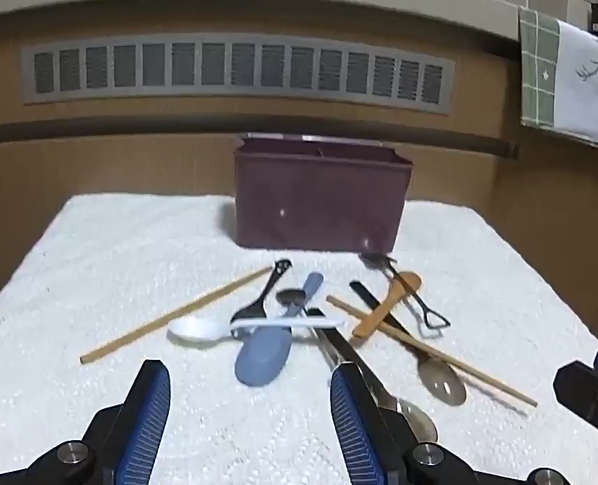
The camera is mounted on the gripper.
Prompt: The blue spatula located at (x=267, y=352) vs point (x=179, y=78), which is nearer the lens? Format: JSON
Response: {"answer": "blue spatula located at (x=267, y=352)"}

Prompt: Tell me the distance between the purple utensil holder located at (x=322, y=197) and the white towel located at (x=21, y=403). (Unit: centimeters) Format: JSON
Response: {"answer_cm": 33.5}

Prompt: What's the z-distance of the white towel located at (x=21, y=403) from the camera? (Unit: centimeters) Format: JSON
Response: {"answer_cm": 22.6}

